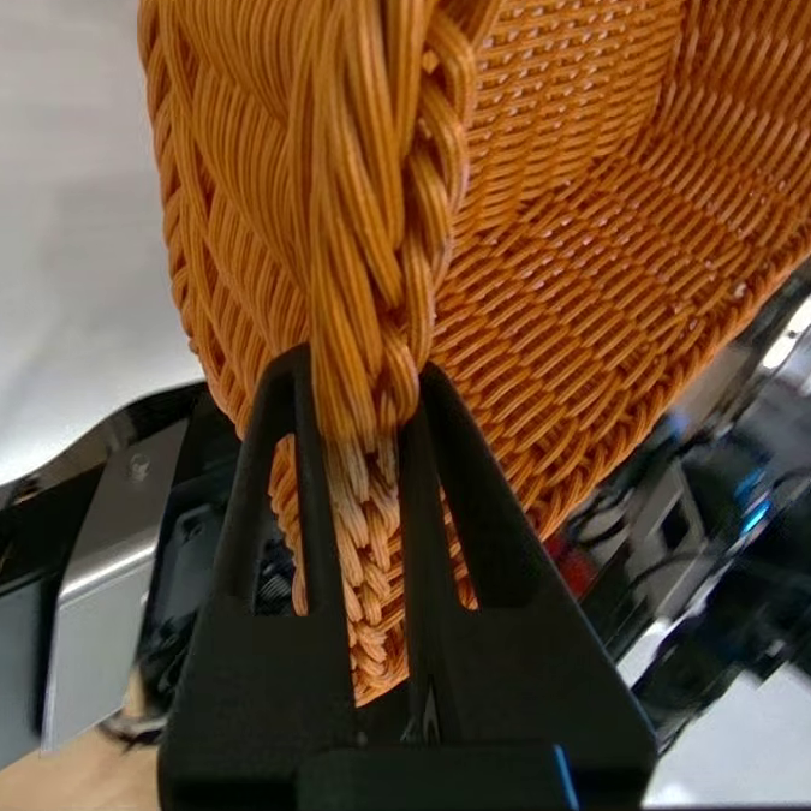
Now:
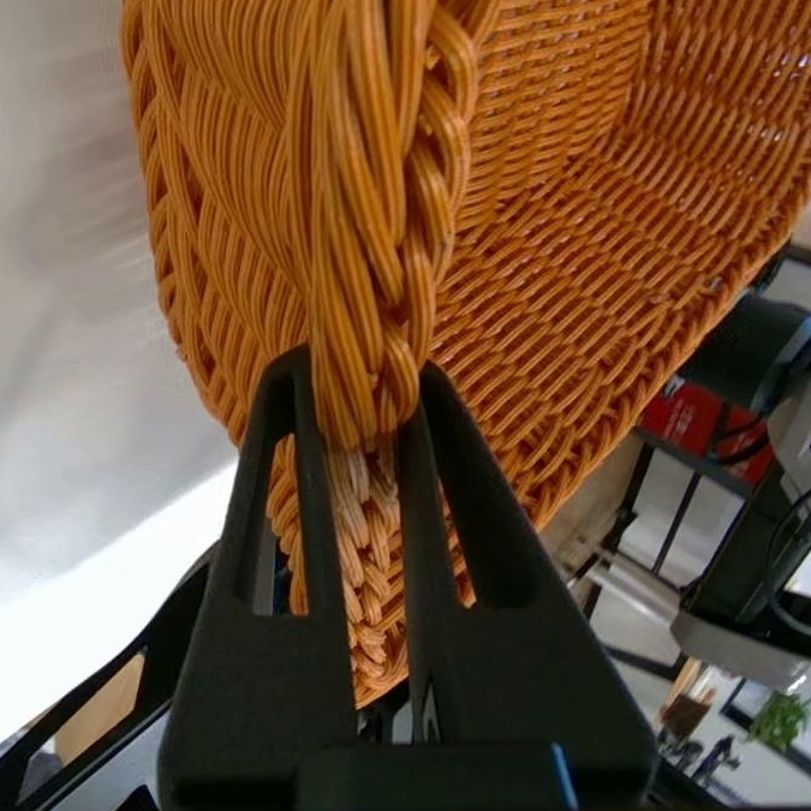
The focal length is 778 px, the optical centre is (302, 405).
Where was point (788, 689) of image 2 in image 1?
hidden
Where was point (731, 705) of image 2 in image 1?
out of view
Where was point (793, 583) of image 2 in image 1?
[620, 665]
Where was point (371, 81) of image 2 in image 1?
moved
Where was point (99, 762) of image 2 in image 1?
out of view
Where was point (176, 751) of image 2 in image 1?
on the gripper
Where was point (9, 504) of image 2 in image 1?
out of view
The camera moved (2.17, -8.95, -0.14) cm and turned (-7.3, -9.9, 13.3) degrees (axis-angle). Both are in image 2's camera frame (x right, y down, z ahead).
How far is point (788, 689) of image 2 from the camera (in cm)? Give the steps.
Match in image 1: hidden, so can't triangulate
Depth by eye ≈ 71.5 cm
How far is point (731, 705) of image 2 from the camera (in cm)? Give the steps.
Match in image 1: out of view, so can't triangulate
Depth by eye ≈ 373.8 cm
